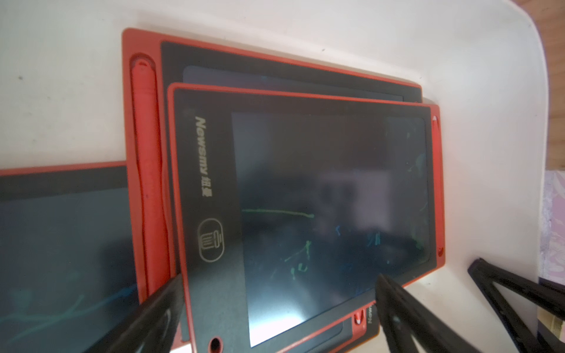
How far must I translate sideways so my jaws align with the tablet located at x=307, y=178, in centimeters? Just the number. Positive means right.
+1.7
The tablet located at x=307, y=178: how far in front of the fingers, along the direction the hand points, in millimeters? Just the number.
50
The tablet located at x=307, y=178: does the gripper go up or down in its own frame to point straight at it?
up
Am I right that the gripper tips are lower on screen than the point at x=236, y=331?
no
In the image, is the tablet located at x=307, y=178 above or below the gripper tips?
above
